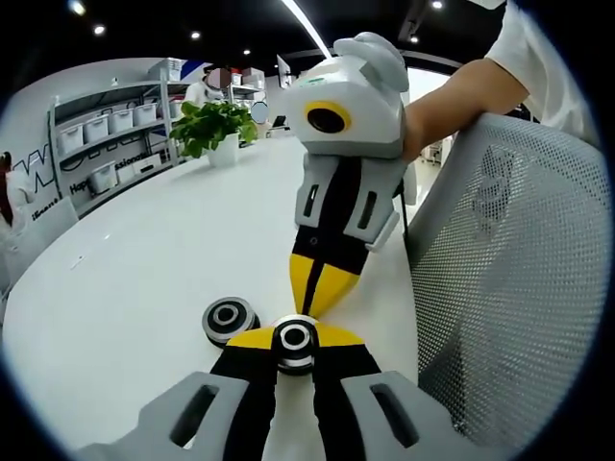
the spot at pixel [398, 178] vs the potted plant near [214, 124] closest	The spot at pixel [398, 178]
nearer of the spot at pixel [139, 212] and the spot at pixel [380, 79]	The spot at pixel [380, 79]
camera range to the spot at pixel [386, 175]	0.127 m
distance camera to the spot at pixel [338, 145]	0.129 m
